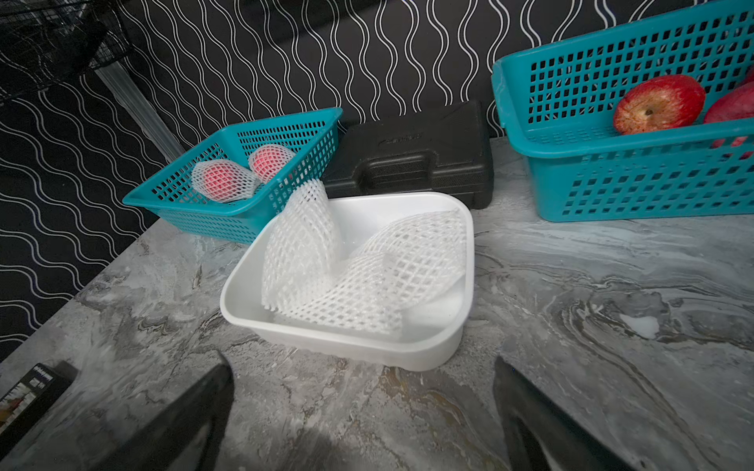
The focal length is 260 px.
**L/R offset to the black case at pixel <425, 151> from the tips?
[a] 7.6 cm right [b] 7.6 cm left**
[a] 7.6 cm right

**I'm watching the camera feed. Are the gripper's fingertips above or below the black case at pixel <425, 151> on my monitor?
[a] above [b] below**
[b] below

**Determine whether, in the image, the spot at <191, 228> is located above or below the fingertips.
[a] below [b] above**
[b] above

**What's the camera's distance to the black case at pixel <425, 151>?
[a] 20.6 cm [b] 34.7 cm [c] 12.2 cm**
[b] 34.7 cm

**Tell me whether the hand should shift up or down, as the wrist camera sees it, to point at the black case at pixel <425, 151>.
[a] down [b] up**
[b] up

